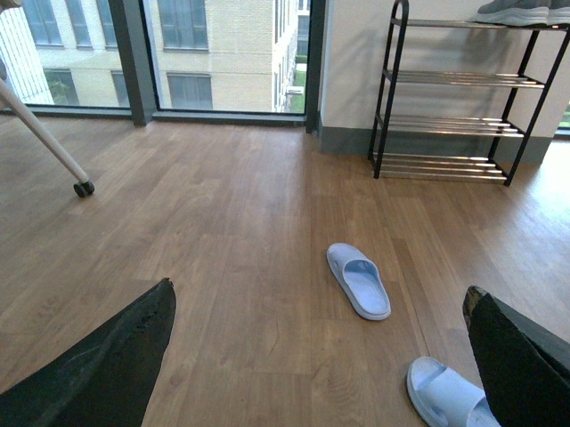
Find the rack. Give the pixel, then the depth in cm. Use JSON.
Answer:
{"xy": [454, 81], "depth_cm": 124.0}

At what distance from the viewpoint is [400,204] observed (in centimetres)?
113.5

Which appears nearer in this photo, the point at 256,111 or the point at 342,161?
the point at 342,161

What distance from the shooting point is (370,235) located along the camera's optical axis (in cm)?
98.2

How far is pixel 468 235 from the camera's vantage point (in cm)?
98.6

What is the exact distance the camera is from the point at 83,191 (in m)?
1.184

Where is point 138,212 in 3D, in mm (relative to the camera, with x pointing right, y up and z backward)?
(-450, 20, -1092)

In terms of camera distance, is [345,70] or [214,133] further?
[214,133]

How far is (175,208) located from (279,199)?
0.327 meters

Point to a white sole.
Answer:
[512,10]

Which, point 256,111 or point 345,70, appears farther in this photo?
point 256,111

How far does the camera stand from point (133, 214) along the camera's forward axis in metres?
1.076

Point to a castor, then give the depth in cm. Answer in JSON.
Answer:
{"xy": [83, 187], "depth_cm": 118.2}

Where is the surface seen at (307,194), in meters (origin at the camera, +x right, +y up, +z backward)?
(0.077, 0.081, -1.188)

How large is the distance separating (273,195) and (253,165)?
0.907 feet

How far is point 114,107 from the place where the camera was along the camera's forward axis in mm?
2002

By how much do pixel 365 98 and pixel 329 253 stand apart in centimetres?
79.8

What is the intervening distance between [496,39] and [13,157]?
193.1cm

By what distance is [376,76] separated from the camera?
135.6cm

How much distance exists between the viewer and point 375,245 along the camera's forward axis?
0.944m
